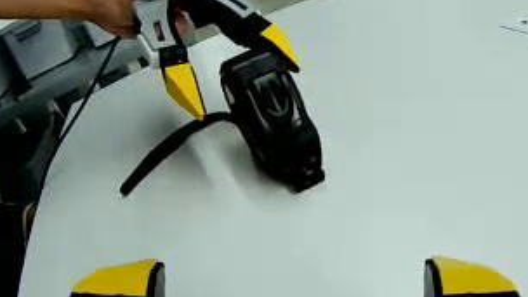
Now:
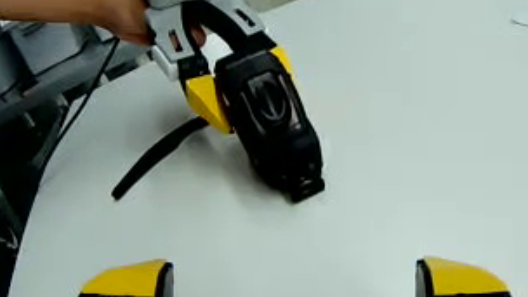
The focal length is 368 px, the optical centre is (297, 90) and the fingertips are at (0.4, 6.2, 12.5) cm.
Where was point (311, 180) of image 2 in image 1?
[313, 171]
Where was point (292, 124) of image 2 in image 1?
[294, 120]
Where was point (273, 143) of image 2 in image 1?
[278, 138]
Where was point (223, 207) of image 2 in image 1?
[227, 202]
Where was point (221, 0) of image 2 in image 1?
out of view
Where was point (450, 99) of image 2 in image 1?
[441, 99]
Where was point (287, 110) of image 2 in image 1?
[289, 106]
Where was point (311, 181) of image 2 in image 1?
[313, 172]
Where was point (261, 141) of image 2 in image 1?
[266, 136]
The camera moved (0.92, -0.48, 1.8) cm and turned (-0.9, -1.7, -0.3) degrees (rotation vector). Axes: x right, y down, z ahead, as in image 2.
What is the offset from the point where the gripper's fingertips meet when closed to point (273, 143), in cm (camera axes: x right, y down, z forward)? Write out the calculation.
Same point in image 1: (278, 138)
Lens distortion: small
Corrected for the turn = (278, 138) rotated by (0.9, 1.7, 0.3) degrees = (289, 132)
Disparity in x = 289 - 273 = 16 px
Pixels from centre = 289 - 297 = -8 px
Depth = (focal length * move right - pixels from centre * move ahead) / disparity = (368 * 0.92 - (-8) * 1.8) / 16 = (338.56 - (-14.4)) / 16 = 352.96 / 16 = 22.1 cm
Right of the camera = (x - centre x) * depth / focal length = (273 - 297) * 22.1 / 368 = -1.4 cm
Down from the camera = (y - centre y) * depth / focal length = (143 - 90) * 22.1 / 368 = 3.2 cm
From the fingertips = (right, down, depth) - fingertips = (-1.4, 3.2, 22.1) - (0.4, 6.2, 12.5) = (-1.8, -3.0, 9.6) cm
Would the fingertips close on that exact spot? no
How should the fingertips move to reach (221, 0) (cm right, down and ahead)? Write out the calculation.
Same point in image 1: out of view, so can't triangulate
Depth: about 31.7 cm
Right of the camera: about -6.8 cm
Down from the camera: about -8.0 cm
From the fingertips = (right, down, depth) - fingertips = (-6.8, -8.0, 31.7) - (0.4, 6.2, 12.5) = (-7.2, -14.2, 19.2) cm
Would the fingertips close on that exact spot? no
